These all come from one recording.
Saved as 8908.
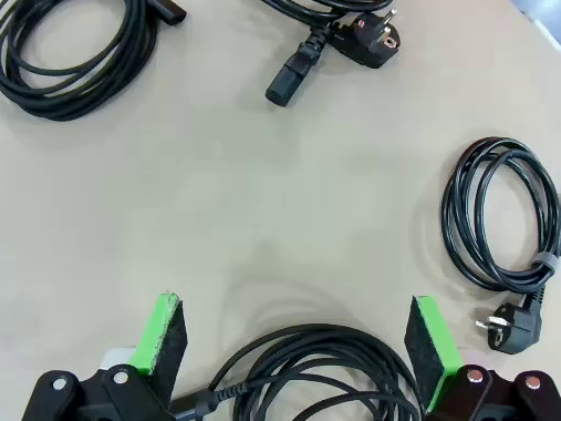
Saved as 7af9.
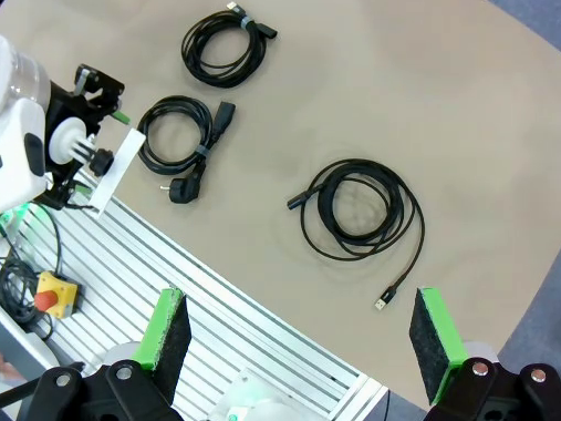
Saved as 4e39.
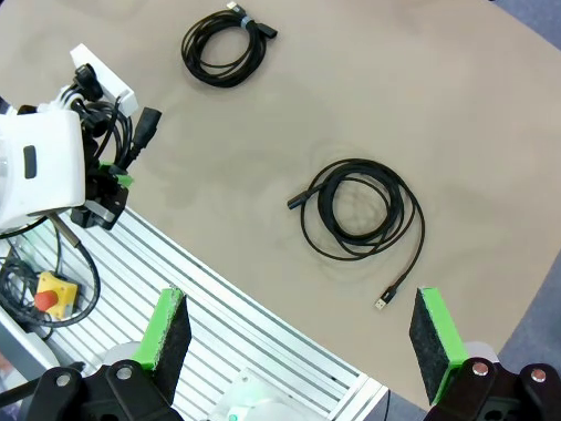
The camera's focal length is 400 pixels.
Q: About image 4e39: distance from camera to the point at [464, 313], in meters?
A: Approx. 0.518 metres.
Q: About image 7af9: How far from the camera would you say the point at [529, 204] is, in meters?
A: Approx. 0.511 metres.
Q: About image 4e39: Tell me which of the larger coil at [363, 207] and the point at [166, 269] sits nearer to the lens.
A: The larger coil at [363, 207].
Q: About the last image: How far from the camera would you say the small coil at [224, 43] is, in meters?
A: Approx. 0.590 metres.
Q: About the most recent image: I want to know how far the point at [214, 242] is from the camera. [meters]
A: Approx. 0.575 metres.
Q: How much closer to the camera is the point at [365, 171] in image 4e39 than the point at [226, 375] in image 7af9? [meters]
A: 0.169 metres.
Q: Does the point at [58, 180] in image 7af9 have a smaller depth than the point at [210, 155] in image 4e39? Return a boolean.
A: True
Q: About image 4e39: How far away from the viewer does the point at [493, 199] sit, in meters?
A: Approx. 0.520 metres.
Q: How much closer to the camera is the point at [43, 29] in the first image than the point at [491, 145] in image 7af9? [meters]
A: 0.283 metres.
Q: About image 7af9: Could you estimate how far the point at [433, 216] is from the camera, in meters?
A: Approx. 0.532 metres.
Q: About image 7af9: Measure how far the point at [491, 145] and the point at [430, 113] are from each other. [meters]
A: Approx. 0.103 metres.
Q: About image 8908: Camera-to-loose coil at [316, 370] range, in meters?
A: Approx. 0.254 metres.
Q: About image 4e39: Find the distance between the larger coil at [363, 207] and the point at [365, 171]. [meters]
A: Approx. 0.049 metres.
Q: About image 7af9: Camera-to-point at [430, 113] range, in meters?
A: Approx. 0.540 metres.
